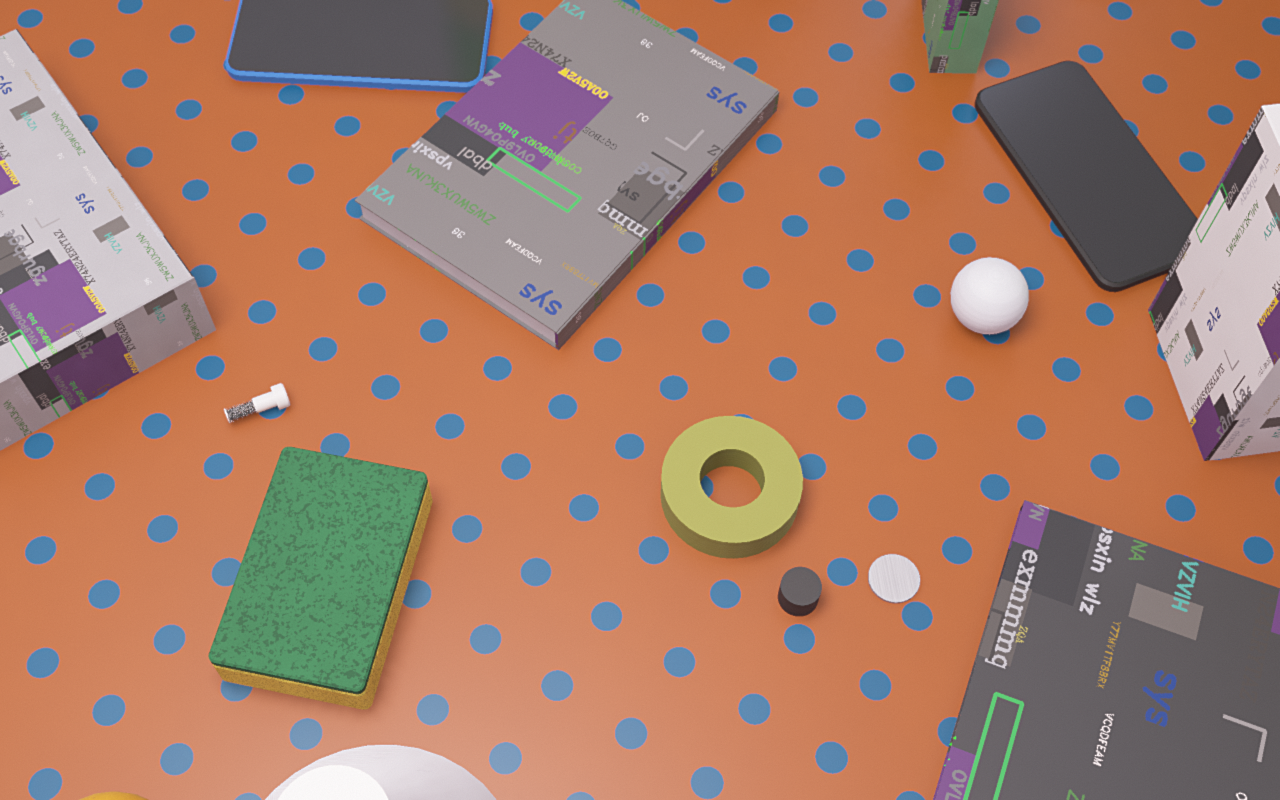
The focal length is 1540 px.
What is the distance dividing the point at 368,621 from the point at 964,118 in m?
0.448

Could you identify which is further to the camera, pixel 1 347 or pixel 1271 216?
pixel 1 347

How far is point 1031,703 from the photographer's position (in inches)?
27.90

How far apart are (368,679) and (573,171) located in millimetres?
305

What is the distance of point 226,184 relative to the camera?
0.859 m

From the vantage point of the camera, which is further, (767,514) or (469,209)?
(469,209)

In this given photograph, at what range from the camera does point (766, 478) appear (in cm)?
75.4

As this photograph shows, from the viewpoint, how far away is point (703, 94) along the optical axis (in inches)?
34.41

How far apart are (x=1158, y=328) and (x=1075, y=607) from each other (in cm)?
17.4

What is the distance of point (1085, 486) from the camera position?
2.545 ft

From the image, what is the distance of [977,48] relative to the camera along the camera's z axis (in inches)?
34.96

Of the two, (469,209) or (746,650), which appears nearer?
(746,650)

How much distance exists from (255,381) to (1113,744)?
0.456m

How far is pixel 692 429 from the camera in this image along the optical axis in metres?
0.766

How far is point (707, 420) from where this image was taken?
30.27 inches

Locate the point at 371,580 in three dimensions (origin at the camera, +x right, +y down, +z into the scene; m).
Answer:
(-0.124, 0.083, 0.714)

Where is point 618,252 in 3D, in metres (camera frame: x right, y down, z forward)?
(-0.011, -0.078, 0.820)

